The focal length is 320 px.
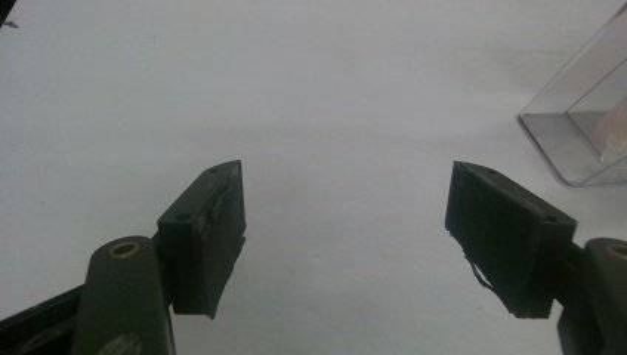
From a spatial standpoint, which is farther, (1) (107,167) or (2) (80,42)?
(2) (80,42)

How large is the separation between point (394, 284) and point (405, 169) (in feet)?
0.215

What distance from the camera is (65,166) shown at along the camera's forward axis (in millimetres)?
145

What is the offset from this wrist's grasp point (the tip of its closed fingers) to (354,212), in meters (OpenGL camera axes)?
(0.010, -0.015, -0.044)

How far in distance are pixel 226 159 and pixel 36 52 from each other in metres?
0.130

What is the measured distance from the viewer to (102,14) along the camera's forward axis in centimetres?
20.7

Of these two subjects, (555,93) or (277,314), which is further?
(555,93)

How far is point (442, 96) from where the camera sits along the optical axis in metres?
0.218

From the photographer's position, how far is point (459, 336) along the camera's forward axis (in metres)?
0.131

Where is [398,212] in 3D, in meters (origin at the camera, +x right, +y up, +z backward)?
(0.042, -0.017, -0.160)

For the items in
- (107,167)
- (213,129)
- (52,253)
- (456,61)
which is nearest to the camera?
(52,253)

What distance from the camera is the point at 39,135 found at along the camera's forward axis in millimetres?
151

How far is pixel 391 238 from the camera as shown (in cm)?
15.1

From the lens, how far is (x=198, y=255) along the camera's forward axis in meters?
0.065

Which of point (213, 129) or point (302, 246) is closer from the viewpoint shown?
point (302, 246)

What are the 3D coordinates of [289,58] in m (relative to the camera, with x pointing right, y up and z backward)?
(-0.016, 0.080, -0.214)

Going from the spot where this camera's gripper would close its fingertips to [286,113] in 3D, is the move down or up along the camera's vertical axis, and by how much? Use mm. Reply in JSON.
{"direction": "up", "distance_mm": 39}

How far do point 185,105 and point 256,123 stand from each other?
40 mm

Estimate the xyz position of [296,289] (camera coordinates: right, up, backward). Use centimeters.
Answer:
(-0.7, -4.5, -13.1)

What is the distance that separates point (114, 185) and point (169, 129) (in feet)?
0.129

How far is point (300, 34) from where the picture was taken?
0.231 metres

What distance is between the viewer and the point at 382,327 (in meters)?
0.128

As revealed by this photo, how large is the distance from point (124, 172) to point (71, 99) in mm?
57

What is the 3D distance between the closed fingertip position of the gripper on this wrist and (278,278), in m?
0.051

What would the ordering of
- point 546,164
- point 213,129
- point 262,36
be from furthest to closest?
point 262,36 > point 546,164 > point 213,129

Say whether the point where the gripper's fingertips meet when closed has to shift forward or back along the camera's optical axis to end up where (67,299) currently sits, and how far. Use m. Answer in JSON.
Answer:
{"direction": "back", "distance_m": 0.055}

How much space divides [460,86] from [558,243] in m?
0.184
